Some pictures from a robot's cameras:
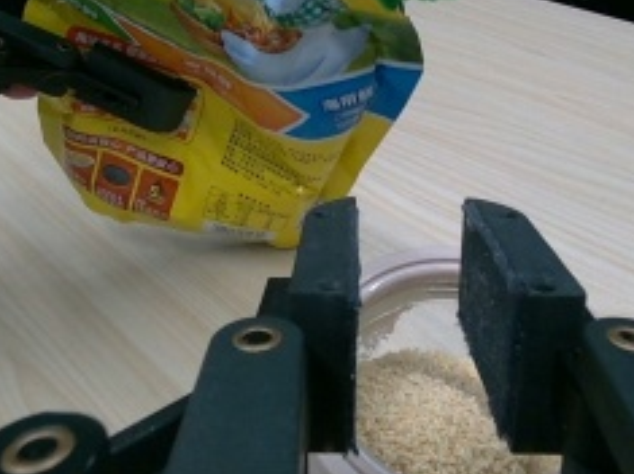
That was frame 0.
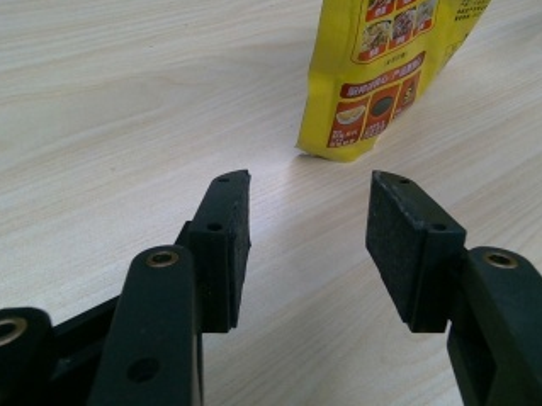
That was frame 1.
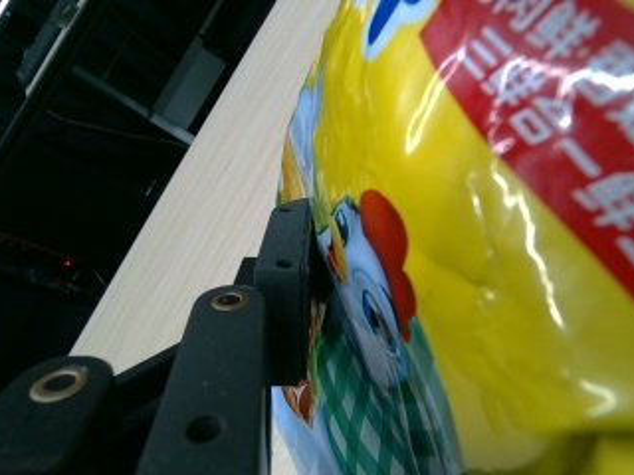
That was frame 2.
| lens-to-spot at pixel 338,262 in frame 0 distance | 8.2 cm |
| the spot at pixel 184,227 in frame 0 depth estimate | 27.6 cm |
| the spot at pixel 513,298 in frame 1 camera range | 6.1 cm |
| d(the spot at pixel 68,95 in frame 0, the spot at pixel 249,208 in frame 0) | 8.7 cm |
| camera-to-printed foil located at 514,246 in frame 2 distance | 4.9 cm |
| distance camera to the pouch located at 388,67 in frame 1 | 15.0 cm |
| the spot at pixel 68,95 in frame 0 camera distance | 24.2 cm |
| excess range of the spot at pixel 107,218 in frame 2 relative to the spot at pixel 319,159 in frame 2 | 162.2 cm |
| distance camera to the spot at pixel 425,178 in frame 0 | 34.1 cm |
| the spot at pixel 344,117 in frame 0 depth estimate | 22.4 cm |
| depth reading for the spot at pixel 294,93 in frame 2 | 37.9 cm |
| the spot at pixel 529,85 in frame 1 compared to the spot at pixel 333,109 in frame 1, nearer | the spot at pixel 333,109 in frame 1 |
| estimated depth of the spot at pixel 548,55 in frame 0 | 45.5 cm |
